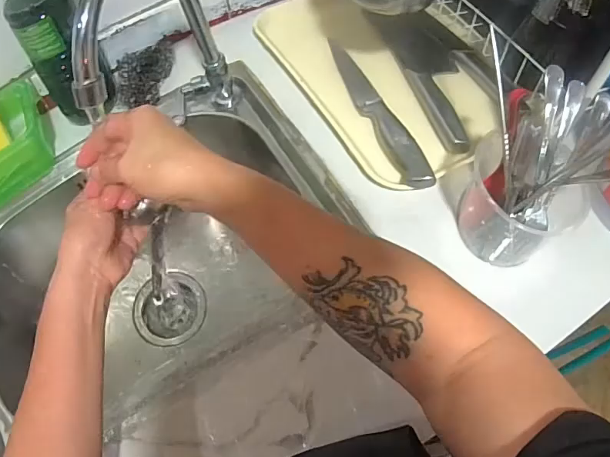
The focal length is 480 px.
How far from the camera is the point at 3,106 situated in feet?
1.709

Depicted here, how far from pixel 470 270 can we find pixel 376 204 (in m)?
0.117

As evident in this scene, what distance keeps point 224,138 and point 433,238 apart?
26.2 centimetres

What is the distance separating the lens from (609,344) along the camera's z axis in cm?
65.9

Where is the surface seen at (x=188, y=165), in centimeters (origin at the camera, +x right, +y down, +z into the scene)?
(-7.5, -4.2, 30.1)

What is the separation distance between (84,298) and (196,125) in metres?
0.278

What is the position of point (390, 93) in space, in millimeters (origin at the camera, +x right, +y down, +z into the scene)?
(97, -162, 541)

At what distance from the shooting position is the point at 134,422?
0.388 meters

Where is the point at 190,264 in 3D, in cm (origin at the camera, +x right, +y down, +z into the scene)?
(-16.5, 4.9, 67.1)

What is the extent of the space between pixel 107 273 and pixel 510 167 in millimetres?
357

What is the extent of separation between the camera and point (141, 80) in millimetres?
539

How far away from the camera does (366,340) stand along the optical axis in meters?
0.283

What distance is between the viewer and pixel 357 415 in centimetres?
38.7

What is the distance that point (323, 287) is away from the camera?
0.290 metres

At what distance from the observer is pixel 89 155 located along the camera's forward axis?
13.45 inches

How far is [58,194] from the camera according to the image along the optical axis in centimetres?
55.6

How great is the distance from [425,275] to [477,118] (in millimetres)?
323
